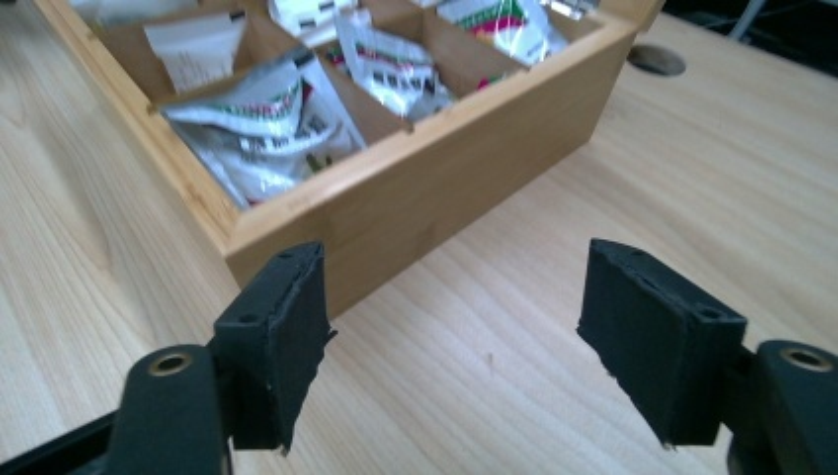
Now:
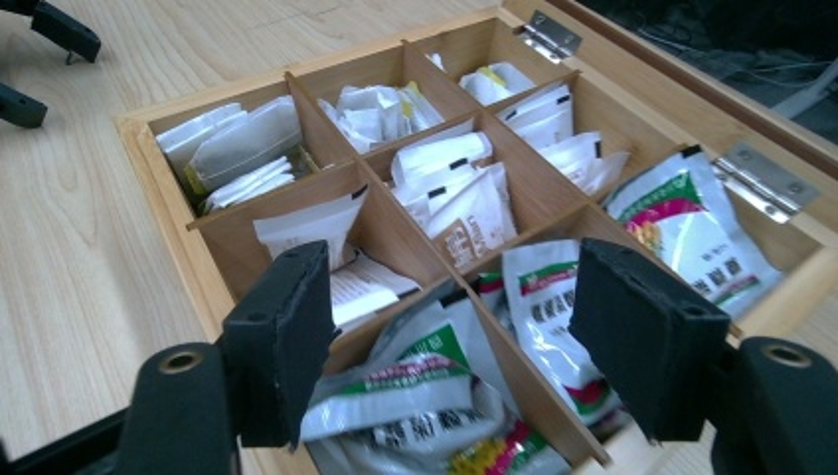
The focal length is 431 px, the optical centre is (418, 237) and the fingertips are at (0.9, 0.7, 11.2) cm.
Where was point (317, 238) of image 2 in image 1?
[205, 55]
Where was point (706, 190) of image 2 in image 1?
[529, 9]
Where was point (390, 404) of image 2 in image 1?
[252, 125]
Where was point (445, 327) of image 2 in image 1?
[299, 80]
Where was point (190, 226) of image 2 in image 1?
[91, 37]
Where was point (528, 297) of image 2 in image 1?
[368, 62]
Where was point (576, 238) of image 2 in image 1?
[422, 45]
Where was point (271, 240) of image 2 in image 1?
[165, 52]
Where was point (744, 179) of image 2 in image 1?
out of view
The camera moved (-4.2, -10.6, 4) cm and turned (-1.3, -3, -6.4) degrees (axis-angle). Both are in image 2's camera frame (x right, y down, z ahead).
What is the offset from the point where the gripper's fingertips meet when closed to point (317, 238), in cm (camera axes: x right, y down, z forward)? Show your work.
In image 1: (205, 55)
Lens distortion: small
Without the rotation = (205, 55) rotated by (1.3, 3, 6.4) degrees = (252, 27)
Shift in y = 27 - 238 = -211 px
Pixels from centre = 27 - 237 = -210 px
Depth = (focal length * move down - pixels from centre * move ahead) / shift = (431 * (-10.6) - (-210) * 4) / (-211) = (-4568.6 - (-840)) / (-211) = -3728.6 / (-211) = 17.7 cm
Right of the camera = (x - centre x) * depth / focal length = (317 - 418) * 17.7 / 431 = -4.1 cm
Down from the camera = (y - centre y) * depth / focal length = (238 - 237) * 17.7 / 431 = 0.0 cm
Offset = (right, down, depth) - fingertips = (-4.1, 0.0, 17.7) - (0.9, 0.7, 11.2) = (-5.0, -0.7, 6.5) cm
Between the fingers? no
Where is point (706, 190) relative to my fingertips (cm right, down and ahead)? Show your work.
In image 1: (529, 9)
Lens distortion: small
Without the rotation = (529, 9) rotated by (1.3, 3, 6.4) degrees = (581, 8)
Shift in y = 8 - 190 = -182 px
Pixels from centre = 8 - 237 = -229 px
Depth = (focal length * move down - pixels from centre * move ahead) / shift = (431 * (-10.6) - (-229) * 4) / (-182) = (-4568.6 - (-916)) / (-182) = -3652.6 / (-182) = 20.1 cm
Right of the camera ≈ 13.6 cm
Down from the camera ≈ -2.2 cm
Offset = (right, down, depth) - fingertips = (13.6, -2.2, 20.1) - (0.9, 0.7, 11.2) = (12.7, -2.9, 8.9) cm
Between the fingers? no
